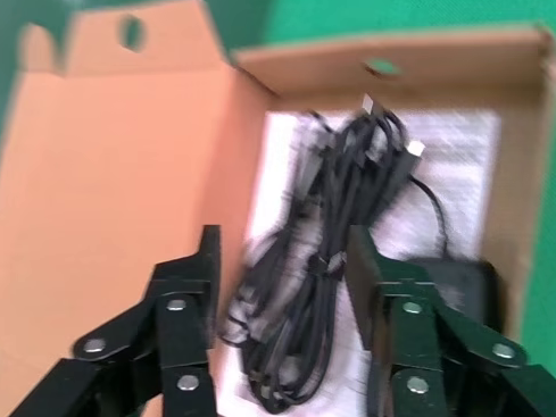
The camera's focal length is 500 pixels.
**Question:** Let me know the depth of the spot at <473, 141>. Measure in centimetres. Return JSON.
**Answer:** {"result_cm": 25.9}

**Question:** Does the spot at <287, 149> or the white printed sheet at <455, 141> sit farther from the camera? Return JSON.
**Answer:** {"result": "spot at <287, 149>"}

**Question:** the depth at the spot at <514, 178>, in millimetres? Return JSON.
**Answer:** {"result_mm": 246}

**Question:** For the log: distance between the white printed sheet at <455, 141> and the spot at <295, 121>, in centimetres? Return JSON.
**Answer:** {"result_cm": 10.2}

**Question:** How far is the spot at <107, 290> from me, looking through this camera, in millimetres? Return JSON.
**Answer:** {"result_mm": 333}

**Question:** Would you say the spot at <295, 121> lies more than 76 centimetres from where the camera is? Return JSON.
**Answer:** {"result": false}

